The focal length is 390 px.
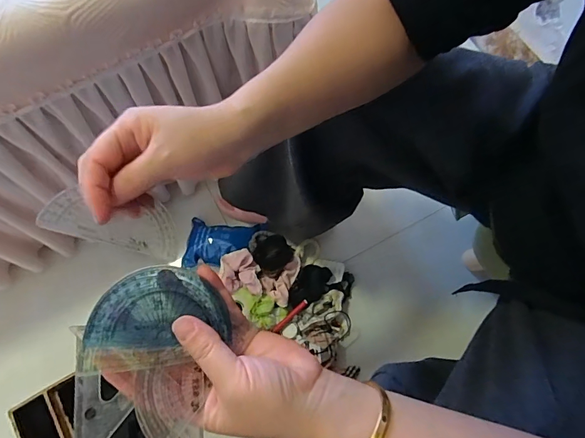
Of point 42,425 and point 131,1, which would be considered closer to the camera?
point 131,1

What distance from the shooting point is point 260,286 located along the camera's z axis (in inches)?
29.11

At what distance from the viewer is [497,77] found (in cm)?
43.8

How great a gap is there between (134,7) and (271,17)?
0.584ft

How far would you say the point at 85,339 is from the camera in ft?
0.783

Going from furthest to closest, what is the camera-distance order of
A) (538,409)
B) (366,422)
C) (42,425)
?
(42,425) → (538,409) → (366,422)

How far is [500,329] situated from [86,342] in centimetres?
41.2

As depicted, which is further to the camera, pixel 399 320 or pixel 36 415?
pixel 399 320

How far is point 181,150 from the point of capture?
0.884 feet

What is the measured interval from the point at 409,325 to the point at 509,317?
1.181ft

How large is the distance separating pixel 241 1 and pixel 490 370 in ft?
1.795

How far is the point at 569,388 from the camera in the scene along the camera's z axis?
0.337 meters

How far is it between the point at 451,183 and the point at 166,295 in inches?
13.52

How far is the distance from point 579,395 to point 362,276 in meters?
0.500

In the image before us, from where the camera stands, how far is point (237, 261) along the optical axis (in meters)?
0.741

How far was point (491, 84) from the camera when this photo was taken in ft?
1.419

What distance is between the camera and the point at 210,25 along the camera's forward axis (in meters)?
0.553

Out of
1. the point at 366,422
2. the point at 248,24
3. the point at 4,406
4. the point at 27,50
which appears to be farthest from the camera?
the point at 4,406

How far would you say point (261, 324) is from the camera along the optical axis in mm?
734

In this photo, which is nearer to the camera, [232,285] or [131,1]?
[131,1]

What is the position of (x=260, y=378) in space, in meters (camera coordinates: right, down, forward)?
(-0.020, 0.101, 0.246)

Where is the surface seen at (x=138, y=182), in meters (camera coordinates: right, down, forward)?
(-0.108, -0.026, 0.272)

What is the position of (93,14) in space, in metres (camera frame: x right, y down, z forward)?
(-0.235, -0.242, 0.459)
